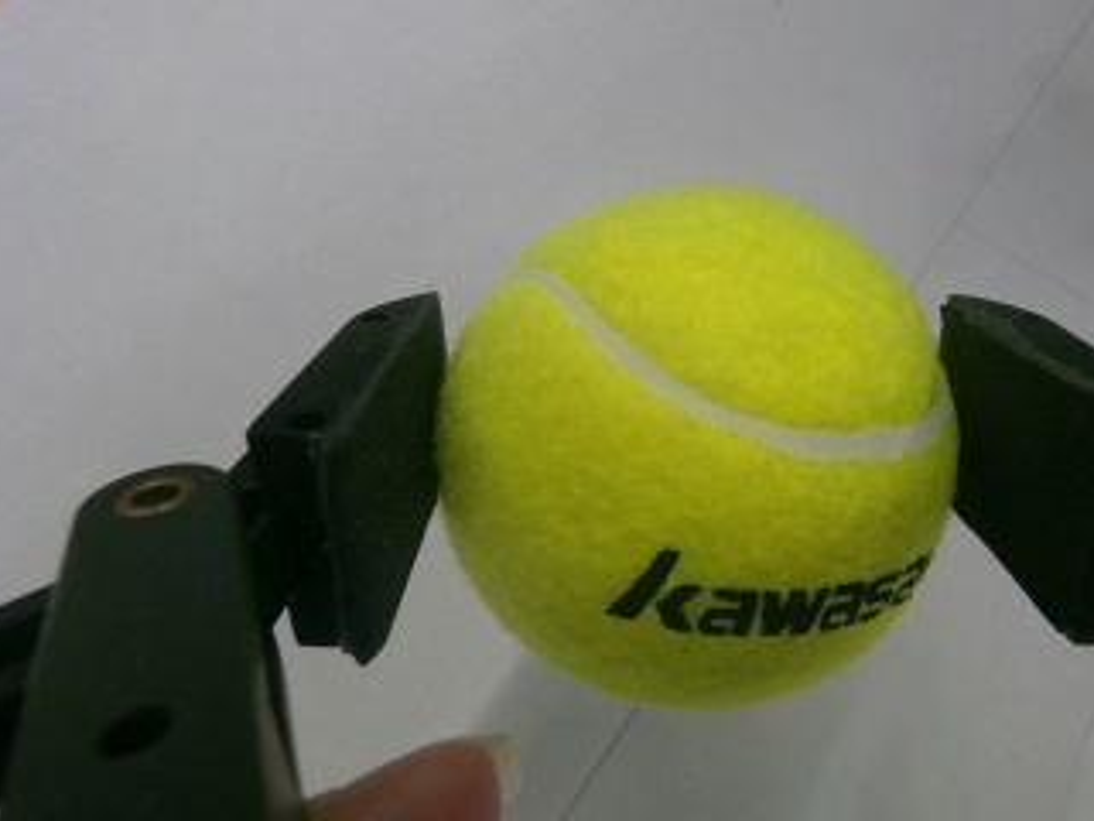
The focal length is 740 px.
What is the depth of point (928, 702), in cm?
17.8
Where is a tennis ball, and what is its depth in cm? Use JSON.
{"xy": [695, 449], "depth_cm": 6.4}
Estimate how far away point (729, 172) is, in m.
0.25
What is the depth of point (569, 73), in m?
0.27
